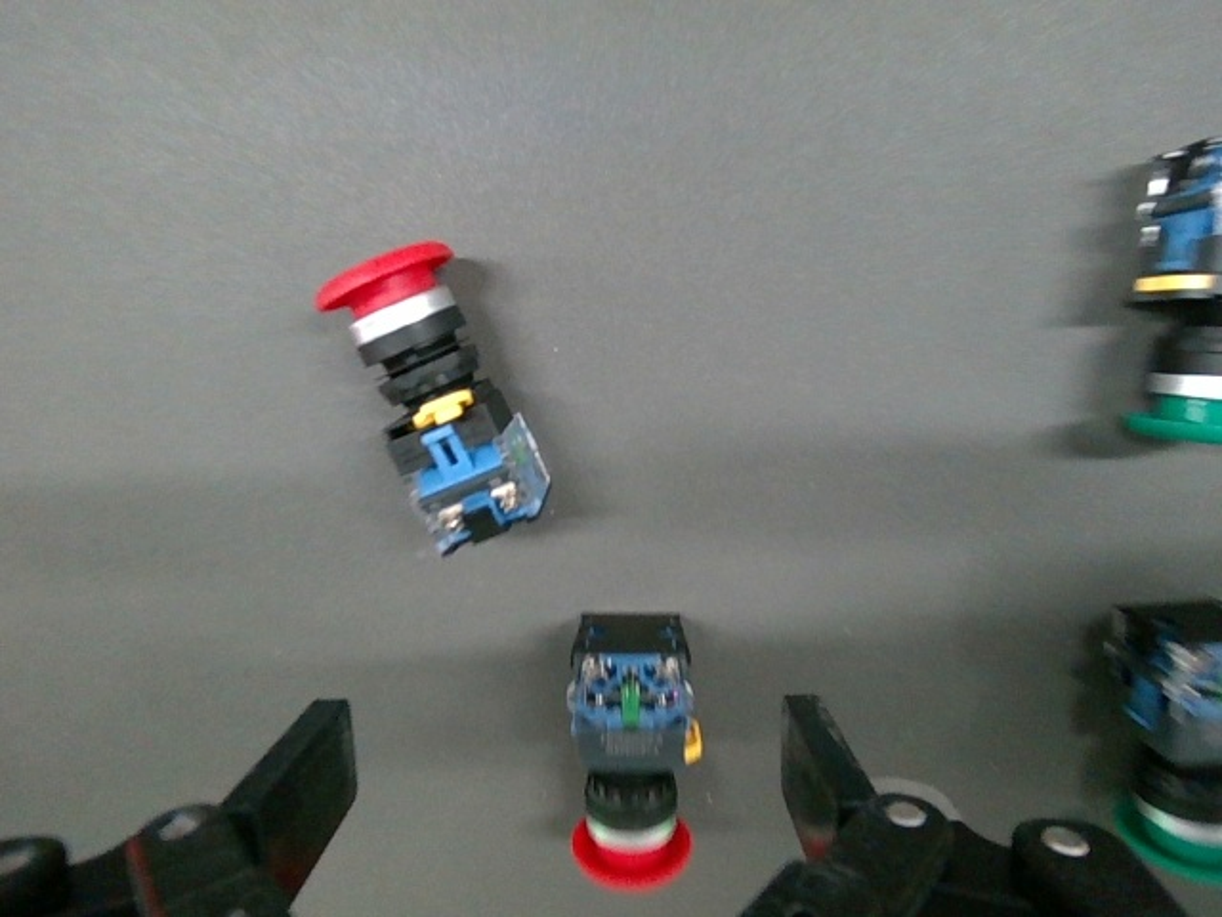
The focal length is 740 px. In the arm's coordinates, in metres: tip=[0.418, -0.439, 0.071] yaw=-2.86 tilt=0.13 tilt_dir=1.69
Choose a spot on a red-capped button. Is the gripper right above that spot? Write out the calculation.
Red-capped button: at (396, 276)
Going straight down, the gripper lands at: (586, 630)
Error right in the picture ≈ -0.044 m
Error up in the picture ≈ 0.103 m
Picture right, in the arm's axes = (cos(yaw), sin(yaw)) = (cos(-2.86), sin(-2.86)) = (-0.961, -0.278)
Picture up, in the arm's axes = (-sin(yaw), cos(yaw)) = (0.278, -0.961)
Move = error right * picture right + error up * picture up = -0.044 * (-0.961, -0.278) + 0.103 * (0.278, -0.961) = (0.071, -0.087) m
New position = tip + move = (0.418, -0.439) + (0.071, -0.087) = (0.489, -0.526) m
Length of the move = sqrt(0.071^2 + (-0.087)^2) = 0.112 m
Lined up (within 0.02 m)? 0.112 >= 0.02, so no
